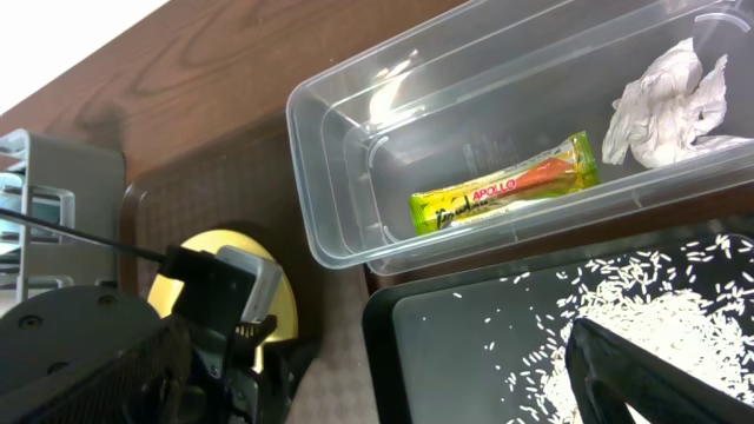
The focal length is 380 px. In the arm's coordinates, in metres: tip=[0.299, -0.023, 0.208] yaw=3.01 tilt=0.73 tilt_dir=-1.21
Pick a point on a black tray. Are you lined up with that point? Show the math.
Black tray: pixel (438, 381)
Spot straight below the gripper: (485, 307)
Offset right in the image ~ -0.038 m
Offset up in the image ~ -0.055 m
Image right, in the arm's axes = (cos(yaw), sin(yaw)) = (cos(3.01), sin(3.01)) = (-0.991, 0.131)
Image up, in the arm's axes = (-sin(yaw), cos(yaw)) = (-0.131, -0.991)
Move = offset right * image right + offset up * image up = -0.038 * (-0.991, 0.131) + (-0.055) * (-0.131, -0.991) = (0.045, 0.050) m
New position = tip + move = (0.299, -0.023) + (0.045, 0.050) = (0.344, 0.027) m
Distance to move = sqrt(0.045**2 + 0.050**2) = 0.067 m
Lined up (within 0.02 m)? 0.067 >= 0.02, so no
